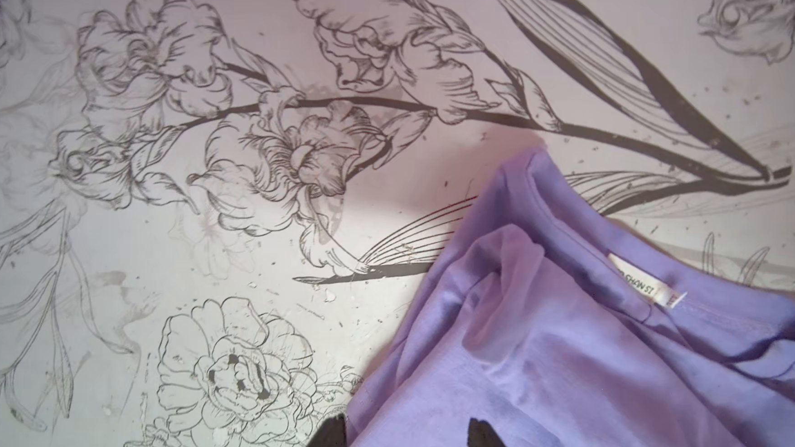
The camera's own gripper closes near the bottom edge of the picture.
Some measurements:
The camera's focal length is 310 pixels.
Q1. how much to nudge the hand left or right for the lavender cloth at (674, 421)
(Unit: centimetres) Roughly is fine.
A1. right by 12 cm

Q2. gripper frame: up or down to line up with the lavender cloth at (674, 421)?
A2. down

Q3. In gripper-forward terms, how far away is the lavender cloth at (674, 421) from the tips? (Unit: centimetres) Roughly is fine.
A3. 3 cm

